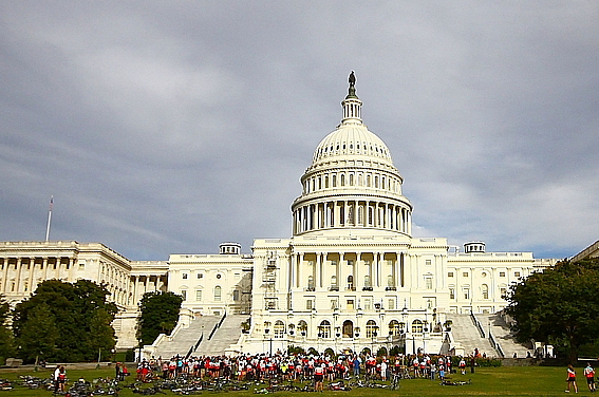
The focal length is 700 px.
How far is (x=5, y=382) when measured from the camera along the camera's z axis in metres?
44.9

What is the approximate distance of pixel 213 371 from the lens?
50231 mm

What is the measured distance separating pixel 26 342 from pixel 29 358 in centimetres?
296

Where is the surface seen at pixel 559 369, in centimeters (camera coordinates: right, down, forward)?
(2222, 1457, 5860)

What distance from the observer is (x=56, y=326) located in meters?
71.2

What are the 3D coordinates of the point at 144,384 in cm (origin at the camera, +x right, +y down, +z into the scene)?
(-939, 1139, 4487)

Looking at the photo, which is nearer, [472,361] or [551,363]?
[472,361]

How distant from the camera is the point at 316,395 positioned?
3614cm

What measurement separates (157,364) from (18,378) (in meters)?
15.1

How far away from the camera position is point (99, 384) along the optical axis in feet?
138

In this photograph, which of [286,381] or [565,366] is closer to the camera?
[286,381]

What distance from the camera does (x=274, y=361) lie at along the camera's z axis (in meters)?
53.3

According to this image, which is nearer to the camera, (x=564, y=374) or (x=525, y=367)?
(x=564, y=374)

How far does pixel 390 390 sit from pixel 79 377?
24604 mm

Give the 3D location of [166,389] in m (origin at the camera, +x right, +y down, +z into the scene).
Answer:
(-7.16, 10.40, 39.92)

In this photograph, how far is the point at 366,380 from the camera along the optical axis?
4460cm

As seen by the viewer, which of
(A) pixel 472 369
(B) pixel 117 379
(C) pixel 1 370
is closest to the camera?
(B) pixel 117 379

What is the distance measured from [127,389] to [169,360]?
108 feet

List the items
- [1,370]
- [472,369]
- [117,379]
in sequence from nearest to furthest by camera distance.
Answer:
[117,379] < [472,369] < [1,370]

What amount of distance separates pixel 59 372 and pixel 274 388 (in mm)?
11913

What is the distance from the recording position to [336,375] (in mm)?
46044

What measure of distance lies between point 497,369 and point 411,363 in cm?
950

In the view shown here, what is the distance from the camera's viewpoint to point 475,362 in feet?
211
